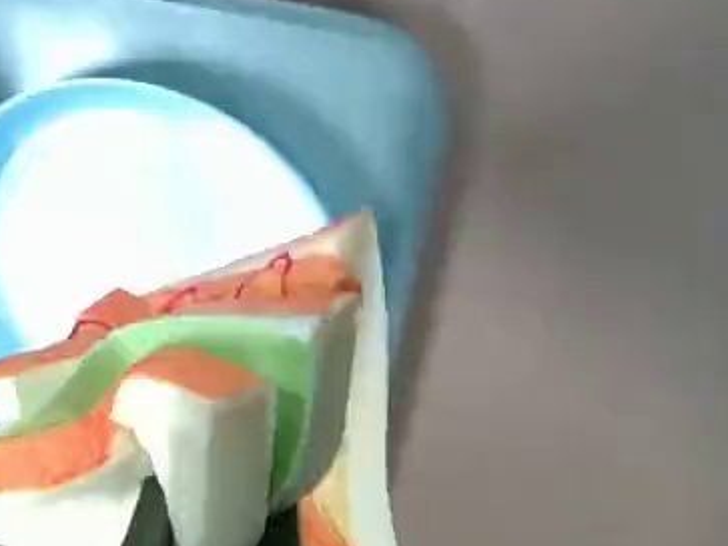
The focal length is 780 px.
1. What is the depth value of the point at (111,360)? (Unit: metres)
0.142 m
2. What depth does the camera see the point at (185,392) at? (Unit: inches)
4.7 in
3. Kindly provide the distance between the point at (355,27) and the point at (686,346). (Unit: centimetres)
16.5 cm
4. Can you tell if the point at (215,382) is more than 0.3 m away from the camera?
No
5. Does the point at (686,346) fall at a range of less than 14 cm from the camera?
No
